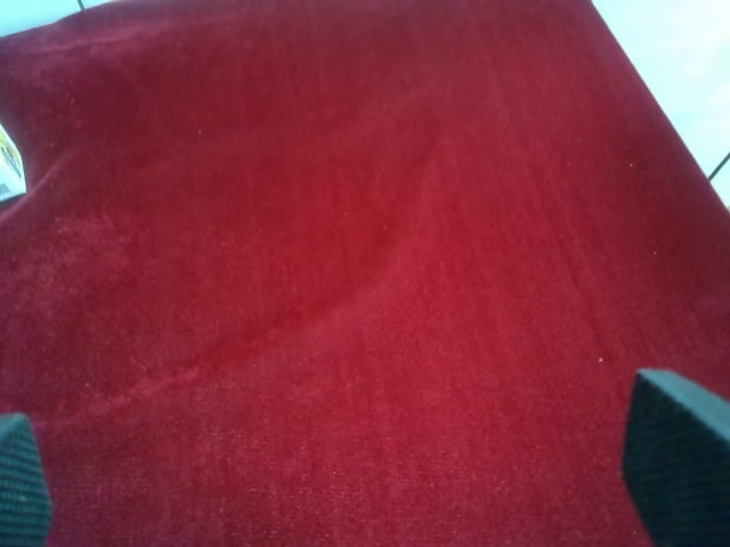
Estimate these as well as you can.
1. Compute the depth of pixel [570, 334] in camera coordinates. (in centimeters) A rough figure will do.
42
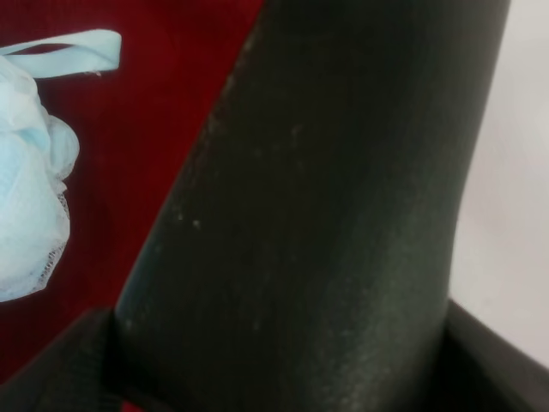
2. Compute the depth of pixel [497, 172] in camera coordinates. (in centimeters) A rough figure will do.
37
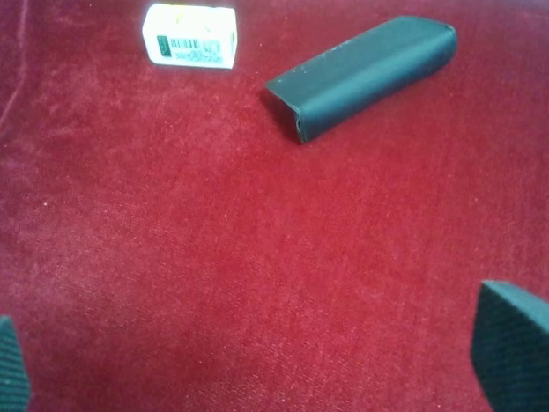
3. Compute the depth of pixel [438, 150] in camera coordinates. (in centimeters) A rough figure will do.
48
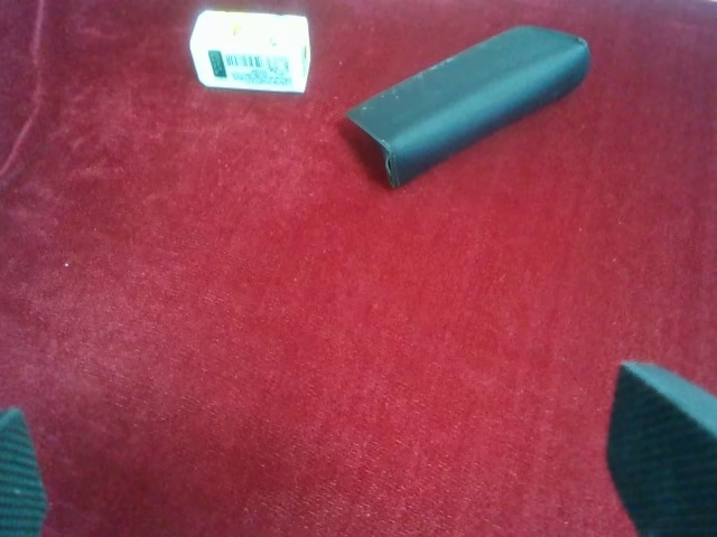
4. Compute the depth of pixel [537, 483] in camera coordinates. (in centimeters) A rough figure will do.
37
